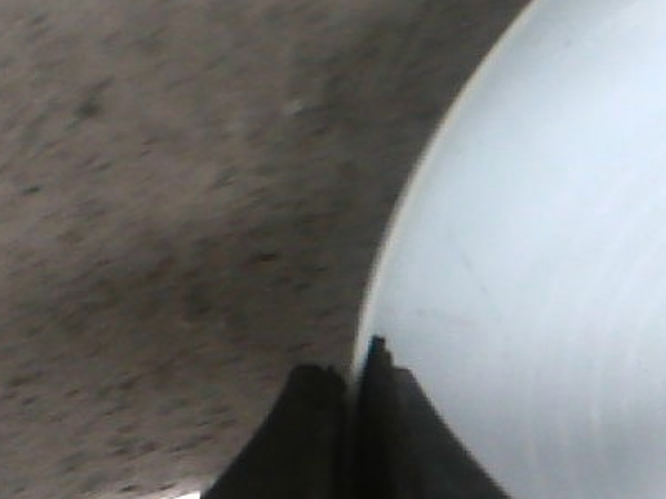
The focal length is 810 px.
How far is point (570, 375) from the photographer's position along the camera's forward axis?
159 millimetres

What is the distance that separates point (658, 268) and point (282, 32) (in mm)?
114

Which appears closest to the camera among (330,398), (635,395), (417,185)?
(330,398)

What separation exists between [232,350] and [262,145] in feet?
0.177

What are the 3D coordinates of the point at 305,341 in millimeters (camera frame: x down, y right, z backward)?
(24, -7, -213)

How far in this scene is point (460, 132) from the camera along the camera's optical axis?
0.143 m

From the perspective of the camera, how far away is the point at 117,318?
0.686 feet

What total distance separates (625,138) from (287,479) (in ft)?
0.329

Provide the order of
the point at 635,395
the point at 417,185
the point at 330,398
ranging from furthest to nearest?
the point at 635,395 → the point at 417,185 → the point at 330,398

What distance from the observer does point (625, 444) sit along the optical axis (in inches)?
6.52

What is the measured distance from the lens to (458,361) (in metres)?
0.150

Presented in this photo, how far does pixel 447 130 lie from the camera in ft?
0.466

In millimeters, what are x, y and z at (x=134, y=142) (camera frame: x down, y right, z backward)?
(-28, -51, -213)

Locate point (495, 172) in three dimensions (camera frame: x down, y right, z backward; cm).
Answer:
(-1.4, 2.9, -14.7)

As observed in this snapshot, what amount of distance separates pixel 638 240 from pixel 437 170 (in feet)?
0.150

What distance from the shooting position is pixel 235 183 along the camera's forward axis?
0.701 feet

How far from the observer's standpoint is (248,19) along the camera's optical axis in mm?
217

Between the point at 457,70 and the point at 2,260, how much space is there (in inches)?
5.03

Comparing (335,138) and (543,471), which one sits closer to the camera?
(543,471)

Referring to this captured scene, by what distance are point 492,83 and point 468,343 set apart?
0.047 metres

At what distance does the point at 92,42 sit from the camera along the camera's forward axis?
0.700 ft

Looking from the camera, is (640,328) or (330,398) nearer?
(330,398)
